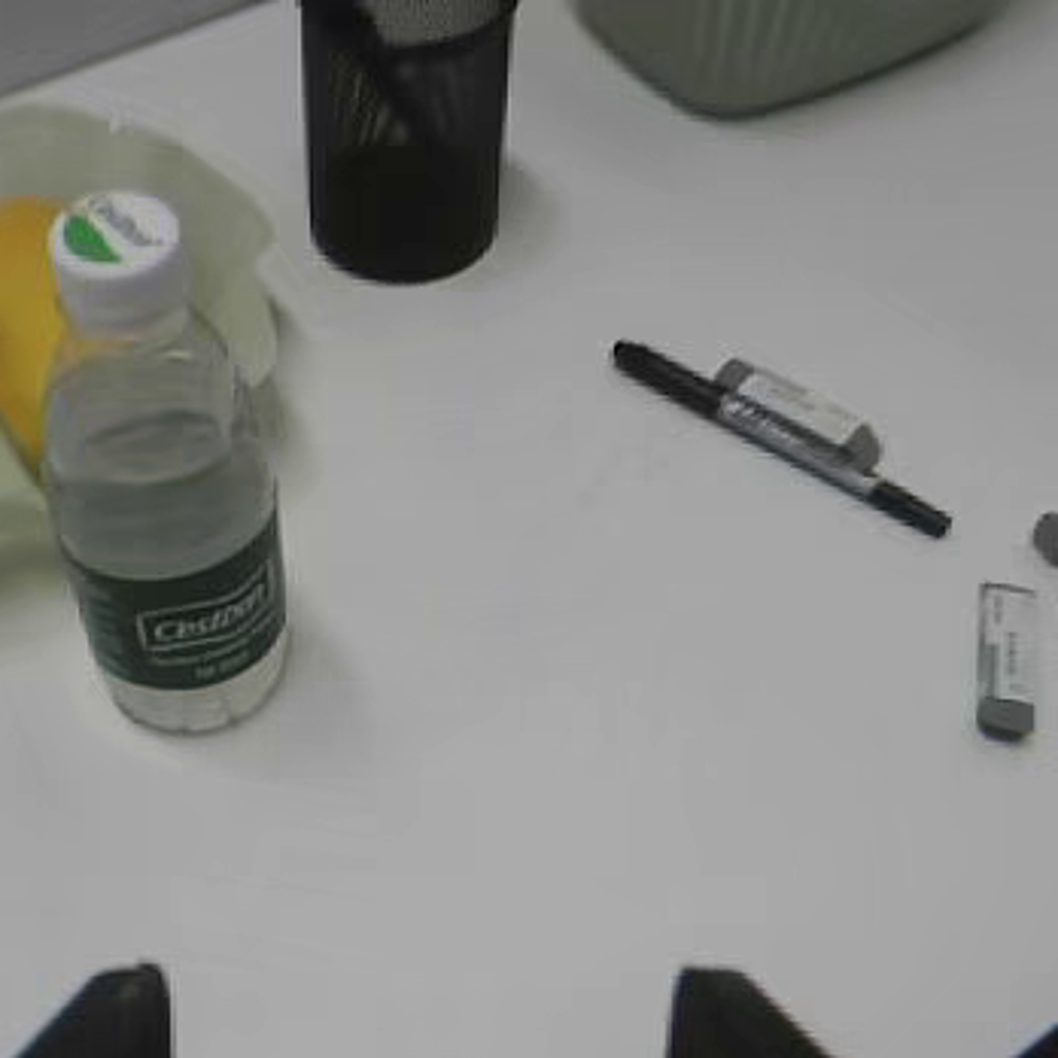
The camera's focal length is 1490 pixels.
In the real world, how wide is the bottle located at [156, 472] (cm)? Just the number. 5.6
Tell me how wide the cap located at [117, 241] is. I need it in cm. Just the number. 3.0
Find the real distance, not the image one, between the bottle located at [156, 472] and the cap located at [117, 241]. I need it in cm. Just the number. 6.1
